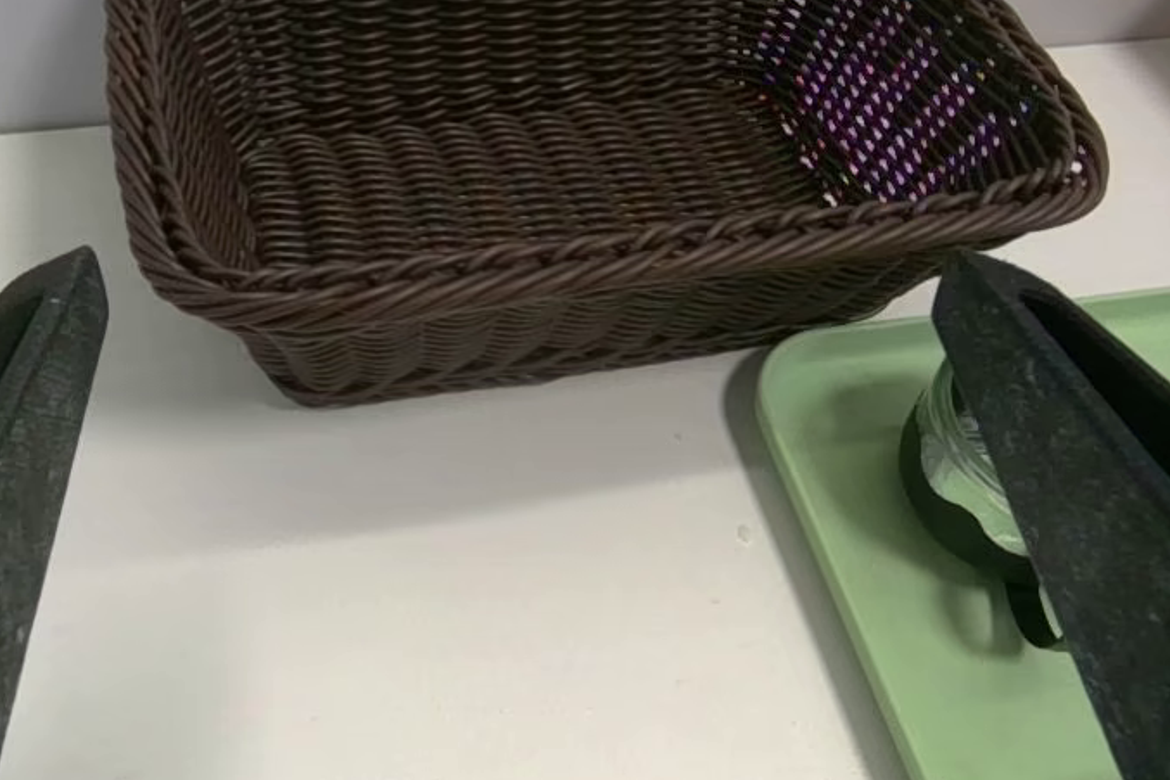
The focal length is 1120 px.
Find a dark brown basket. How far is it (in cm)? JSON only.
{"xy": [588, 115], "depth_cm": 47.4}
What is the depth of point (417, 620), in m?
0.34
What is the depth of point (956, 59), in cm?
39.0
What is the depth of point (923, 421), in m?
0.35
